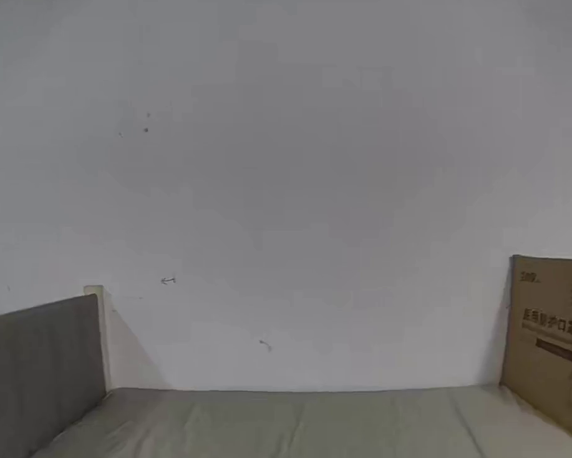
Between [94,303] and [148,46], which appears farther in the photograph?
[148,46]

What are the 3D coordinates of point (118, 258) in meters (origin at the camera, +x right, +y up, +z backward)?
(-0.584, -0.084, -1.155)

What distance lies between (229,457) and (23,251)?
113.1 cm

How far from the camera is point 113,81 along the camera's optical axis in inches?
47.37

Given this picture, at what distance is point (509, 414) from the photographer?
33.28 inches

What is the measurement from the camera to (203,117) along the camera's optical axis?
1.190 meters

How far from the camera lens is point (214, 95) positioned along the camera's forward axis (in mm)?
1196

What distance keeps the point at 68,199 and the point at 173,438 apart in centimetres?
93.8

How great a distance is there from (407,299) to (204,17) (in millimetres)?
1273

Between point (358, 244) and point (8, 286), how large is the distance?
4.507 ft

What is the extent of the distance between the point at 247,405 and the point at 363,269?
0.579m

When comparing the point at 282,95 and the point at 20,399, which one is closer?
the point at 20,399

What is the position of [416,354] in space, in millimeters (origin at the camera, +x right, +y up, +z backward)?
(468, -420, -1138)

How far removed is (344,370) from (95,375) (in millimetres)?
846

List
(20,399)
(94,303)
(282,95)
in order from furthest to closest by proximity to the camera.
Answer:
(282,95) > (94,303) > (20,399)

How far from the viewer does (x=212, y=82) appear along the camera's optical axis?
1.198 m

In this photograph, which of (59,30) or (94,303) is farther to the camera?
(59,30)

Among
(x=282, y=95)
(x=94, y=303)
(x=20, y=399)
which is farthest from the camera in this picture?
(x=282, y=95)

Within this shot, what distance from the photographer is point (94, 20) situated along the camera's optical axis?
1.223 m

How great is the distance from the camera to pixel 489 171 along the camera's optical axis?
46.54 inches

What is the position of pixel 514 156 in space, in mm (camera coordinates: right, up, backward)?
(865, 319, -1183)

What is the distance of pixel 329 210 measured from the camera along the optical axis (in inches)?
46.08

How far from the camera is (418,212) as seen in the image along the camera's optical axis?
1.173 m
